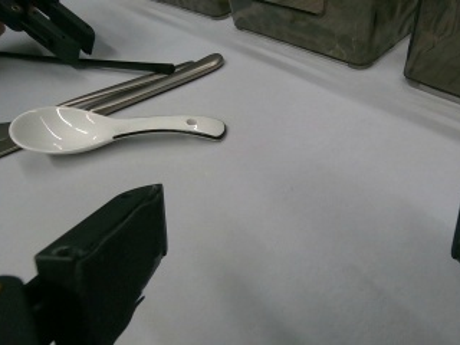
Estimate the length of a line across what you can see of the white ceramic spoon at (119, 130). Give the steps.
Actual size ≈ 13.3 cm
Endpoints: (9, 130), (224, 130)
Size in pixels = 224 - 9 = 215 px
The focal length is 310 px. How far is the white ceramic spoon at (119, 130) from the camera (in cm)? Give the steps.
Distance from the camera = focal length × actual size / size in pixels = 310 × 13.3 / 215 = 19.2 cm
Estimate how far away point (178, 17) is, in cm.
33.0
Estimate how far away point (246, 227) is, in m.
0.149
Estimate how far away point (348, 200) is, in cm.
15.2
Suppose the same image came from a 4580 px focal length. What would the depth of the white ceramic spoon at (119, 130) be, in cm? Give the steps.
Distance from the camera = focal length × actual size / size in pixels = 4580 × 13.3 / 215 = 283.3 cm
